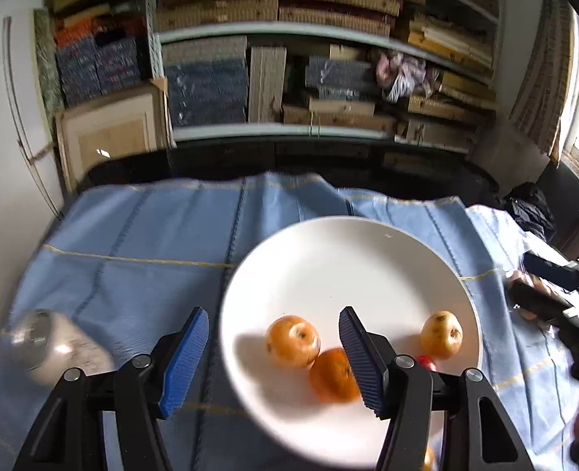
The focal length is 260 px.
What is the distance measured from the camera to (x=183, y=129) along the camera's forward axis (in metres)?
1.124

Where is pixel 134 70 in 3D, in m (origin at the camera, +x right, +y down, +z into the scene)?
(-0.736, -0.819, 0.875)

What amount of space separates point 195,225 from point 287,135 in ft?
3.387

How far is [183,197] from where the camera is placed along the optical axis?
0.370 m

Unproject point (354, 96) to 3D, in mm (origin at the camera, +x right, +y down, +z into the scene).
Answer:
(334, -693, 1112)

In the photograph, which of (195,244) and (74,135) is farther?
(74,135)

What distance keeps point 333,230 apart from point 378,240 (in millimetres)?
57

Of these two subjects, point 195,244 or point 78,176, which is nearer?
point 195,244

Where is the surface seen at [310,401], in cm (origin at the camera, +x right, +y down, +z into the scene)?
(1.9, 13.5, 17.6)

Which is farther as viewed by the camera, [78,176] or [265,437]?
[78,176]

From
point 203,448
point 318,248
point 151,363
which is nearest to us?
point 151,363

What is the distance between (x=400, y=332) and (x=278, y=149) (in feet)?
3.938

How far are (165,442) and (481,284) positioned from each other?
41.1 centimetres

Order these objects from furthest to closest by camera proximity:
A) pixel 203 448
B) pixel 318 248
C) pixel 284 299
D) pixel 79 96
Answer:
pixel 79 96, pixel 318 248, pixel 284 299, pixel 203 448

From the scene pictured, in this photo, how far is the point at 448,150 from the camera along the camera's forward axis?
1.303 m

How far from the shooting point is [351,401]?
0.159 metres

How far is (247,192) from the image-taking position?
0.384 m

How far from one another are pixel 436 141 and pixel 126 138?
161.9 cm

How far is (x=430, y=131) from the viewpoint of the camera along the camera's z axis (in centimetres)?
117.0

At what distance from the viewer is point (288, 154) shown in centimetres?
130.8

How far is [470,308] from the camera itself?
0.216 meters

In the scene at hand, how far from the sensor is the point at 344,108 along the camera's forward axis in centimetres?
114.7

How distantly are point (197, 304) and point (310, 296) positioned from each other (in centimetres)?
11.7
